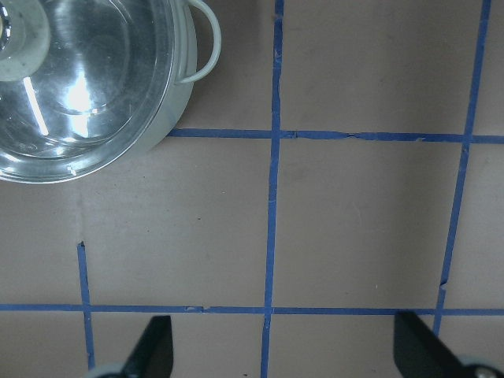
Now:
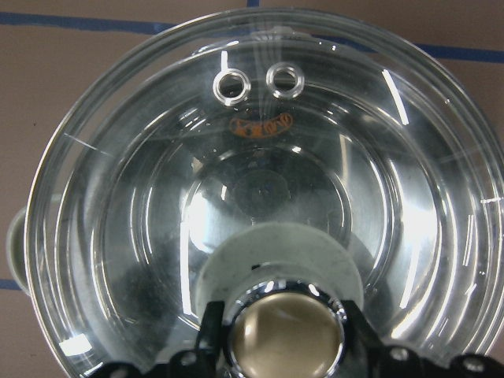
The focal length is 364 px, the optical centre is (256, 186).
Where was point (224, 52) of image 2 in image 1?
out of view
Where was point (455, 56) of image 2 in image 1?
out of view
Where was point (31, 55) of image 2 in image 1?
out of view
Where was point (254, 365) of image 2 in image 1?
out of view
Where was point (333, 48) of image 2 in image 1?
out of view
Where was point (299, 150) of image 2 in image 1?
out of view
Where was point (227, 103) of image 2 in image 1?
out of view
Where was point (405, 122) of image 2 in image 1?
out of view
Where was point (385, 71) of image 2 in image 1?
out of view
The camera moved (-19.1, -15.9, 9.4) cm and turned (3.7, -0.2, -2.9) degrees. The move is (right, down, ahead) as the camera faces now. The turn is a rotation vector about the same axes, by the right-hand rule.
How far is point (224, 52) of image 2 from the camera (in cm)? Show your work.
Same point in image 1: out of view, so can't triangulate
Estimated depth ≈ 18.8 cm
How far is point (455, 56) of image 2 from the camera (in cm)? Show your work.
Same point in image 1: out of view, so can't triangulate
Estimated depth ≈ 30.9 cm
